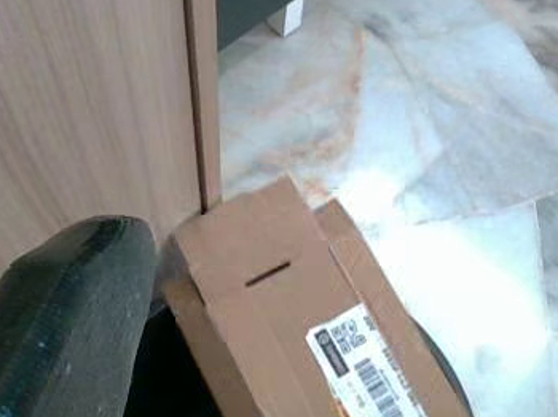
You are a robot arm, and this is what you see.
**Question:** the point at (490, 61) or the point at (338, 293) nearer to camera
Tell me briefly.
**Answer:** The point at (338, 293) is nearer the lens.

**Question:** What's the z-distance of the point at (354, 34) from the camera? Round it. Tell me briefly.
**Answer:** Roughly 100 cm from the viewpoint.

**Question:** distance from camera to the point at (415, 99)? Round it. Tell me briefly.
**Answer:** About 96 cm.

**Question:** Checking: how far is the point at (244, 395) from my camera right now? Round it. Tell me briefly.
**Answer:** Looks like 47 cm.

